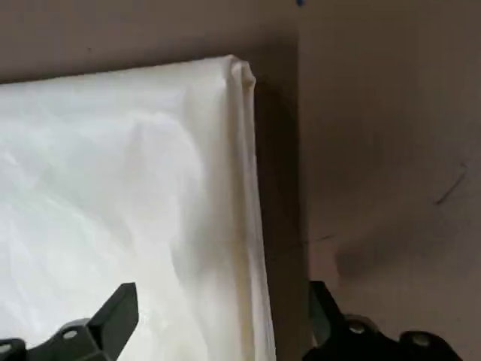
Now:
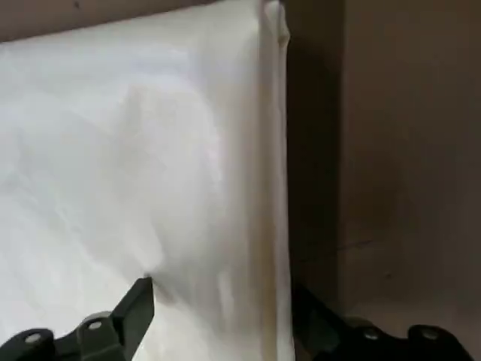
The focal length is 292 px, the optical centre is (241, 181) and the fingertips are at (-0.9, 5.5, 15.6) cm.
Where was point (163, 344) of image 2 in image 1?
[165, 320]
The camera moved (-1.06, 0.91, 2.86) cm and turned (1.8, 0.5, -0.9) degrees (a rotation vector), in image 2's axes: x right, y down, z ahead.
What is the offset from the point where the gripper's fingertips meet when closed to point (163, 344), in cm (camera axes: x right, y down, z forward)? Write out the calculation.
Match in image 1: (165, 320)
Lens distortion: small, but the shift is too small to rely on once the turn is undone
Estimated depth ≈ 15.7 cm
Right of the camera = (x - centre x) · depth / focal length = (163 - 241) · 15.7 / 292 = -4.2 cm
Down from the camera = (y - centre y) · depth / focal length = (344 - 181) · 15.7 / 292 = 8.8 cm
Offset = (right, down, depth) - fingertips = (-4.2, 8.8, 15.7) - (-0.9, 5.5, 15.6) = (-3.3, 3.3, 0.1) cm
Between the fingers? no
